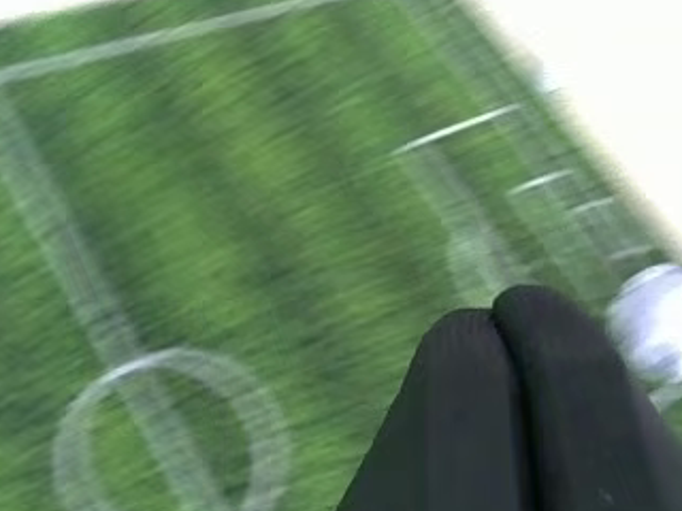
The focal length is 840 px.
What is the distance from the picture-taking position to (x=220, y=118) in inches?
7.40

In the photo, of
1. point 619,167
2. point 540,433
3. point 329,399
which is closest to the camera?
point 540,433

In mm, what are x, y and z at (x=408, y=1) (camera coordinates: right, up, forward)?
(17, 65, 216)

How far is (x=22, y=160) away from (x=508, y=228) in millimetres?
99

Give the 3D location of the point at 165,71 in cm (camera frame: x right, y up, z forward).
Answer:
(-3.8, 4.1, 19.3)

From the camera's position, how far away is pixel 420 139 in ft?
0.63

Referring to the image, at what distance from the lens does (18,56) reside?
19.1cm

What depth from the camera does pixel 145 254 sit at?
0.17 metres

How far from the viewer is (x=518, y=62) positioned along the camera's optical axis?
0.21 meters

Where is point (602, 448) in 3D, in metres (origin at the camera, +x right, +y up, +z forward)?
(0.020, -0.015, 0.064)

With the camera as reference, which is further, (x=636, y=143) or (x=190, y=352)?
(x=636, y=143)

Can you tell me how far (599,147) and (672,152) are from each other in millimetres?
20

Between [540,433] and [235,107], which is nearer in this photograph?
[540,433]

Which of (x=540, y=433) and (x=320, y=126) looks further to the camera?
(x=320, y=126)

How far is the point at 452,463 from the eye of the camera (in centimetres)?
6.6

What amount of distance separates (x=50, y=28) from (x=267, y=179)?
0.06 metres

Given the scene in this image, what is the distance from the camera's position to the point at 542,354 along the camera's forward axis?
7.5cm

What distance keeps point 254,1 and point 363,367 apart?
0.10m

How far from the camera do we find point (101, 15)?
0.657ft

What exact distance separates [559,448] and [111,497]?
0.322 feet

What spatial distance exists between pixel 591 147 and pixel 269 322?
89mm

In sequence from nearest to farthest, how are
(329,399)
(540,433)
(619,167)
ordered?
1. (540,433)
2. (329,399)
3. (619,167)

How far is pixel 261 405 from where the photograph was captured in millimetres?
154
